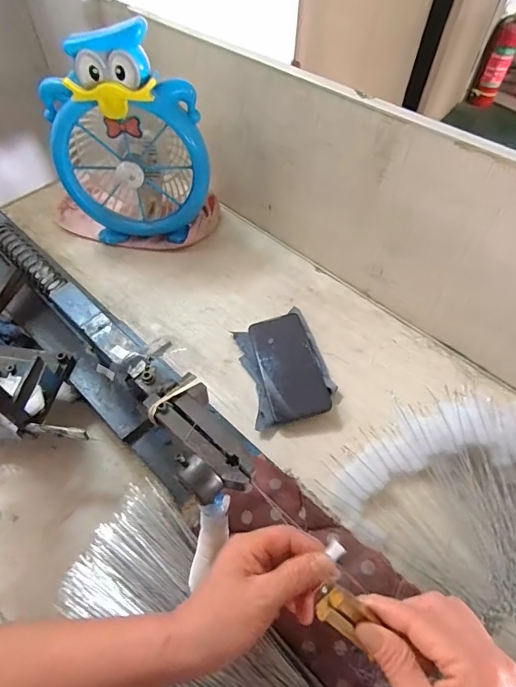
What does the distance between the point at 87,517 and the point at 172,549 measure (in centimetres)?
11.6

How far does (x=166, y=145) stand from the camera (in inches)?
27.77

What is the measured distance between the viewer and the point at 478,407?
471 mm

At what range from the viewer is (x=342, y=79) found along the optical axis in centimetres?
178.1

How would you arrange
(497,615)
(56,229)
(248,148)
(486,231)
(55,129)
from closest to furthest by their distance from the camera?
1. (497,615)
2. (486,231)
3. (55,129)
4. (248,148)
5. (56,229)

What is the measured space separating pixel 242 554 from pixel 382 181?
46.0 centimetres

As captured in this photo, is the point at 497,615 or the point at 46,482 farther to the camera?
the point at 46,482

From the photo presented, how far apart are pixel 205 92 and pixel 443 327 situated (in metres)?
0.504

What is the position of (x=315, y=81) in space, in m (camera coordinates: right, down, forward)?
(0.070, -0.318, 0.497)

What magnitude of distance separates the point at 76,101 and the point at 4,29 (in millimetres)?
562

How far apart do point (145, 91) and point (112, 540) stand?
0.551 meters

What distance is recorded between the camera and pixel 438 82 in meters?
2.007

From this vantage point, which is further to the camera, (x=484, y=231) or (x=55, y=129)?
(x=55, y=129)

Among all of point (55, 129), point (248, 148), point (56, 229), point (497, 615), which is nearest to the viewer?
point (497, 615)

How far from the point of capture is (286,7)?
1.277 m

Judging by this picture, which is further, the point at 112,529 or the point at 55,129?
the point at 55,129

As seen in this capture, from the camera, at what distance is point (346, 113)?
1.645ft

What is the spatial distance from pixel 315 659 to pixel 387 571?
0.321 ft

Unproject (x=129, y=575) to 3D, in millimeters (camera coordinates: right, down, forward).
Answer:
(-131, 236, 418)

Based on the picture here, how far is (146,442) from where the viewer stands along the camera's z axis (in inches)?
18.47

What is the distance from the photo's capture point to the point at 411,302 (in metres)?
0.605

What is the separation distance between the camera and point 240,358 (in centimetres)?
58.3

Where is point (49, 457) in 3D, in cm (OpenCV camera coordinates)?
(-26.0, 14.2, 51.1)
